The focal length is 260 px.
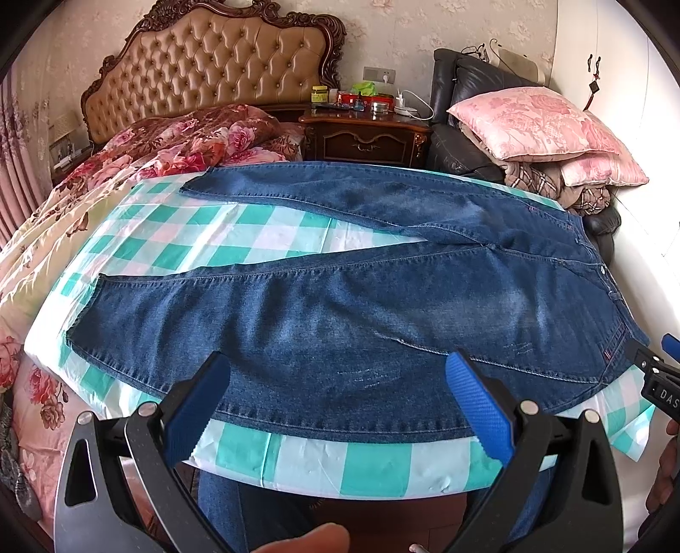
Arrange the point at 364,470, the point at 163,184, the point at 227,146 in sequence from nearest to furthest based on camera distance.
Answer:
the point at 364,470 < the point at 163,184 < the point at 227,146

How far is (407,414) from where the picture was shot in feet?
0.684

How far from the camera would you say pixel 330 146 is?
1.050 m

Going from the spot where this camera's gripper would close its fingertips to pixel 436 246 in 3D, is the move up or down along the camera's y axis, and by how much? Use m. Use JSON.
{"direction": "up", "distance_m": 0.083}

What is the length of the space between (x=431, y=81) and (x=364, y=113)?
51.6 centimetres

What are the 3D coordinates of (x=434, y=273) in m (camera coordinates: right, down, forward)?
(0.124, -0.009, 0.326)

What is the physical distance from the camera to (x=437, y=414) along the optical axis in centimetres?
20.7

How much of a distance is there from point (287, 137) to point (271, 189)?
2.649 ft

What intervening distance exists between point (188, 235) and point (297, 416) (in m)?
0.351

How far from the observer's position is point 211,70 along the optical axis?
103.0 centimetres

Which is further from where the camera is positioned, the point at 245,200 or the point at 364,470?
the point at 245,200

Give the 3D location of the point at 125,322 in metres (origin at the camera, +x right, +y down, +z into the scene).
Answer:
(-0.293, 0.058, 0.270)

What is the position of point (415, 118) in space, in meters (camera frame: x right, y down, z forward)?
(0.364, -0.774, 1.050)

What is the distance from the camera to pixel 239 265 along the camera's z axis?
1.116 feet

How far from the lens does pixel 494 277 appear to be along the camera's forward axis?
12.59 inches

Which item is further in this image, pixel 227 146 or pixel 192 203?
pixel 227 146

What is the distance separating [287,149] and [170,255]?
0.831m

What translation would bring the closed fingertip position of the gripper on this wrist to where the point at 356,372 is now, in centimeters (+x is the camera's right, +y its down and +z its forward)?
(1.7, 5.3, 10.8)

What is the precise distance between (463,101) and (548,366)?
1.098 meters

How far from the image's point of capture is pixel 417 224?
398 millimetres

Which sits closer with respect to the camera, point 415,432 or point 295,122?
point 415,432

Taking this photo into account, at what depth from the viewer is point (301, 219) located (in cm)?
41.1

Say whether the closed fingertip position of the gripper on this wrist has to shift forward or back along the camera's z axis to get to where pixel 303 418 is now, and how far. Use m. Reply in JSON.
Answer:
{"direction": "forward", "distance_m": 0.078}

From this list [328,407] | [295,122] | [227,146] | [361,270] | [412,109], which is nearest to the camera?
[328,407]

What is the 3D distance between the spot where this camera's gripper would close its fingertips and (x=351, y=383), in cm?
11.7

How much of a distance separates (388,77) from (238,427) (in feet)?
5.231

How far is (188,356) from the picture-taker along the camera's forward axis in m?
0.247
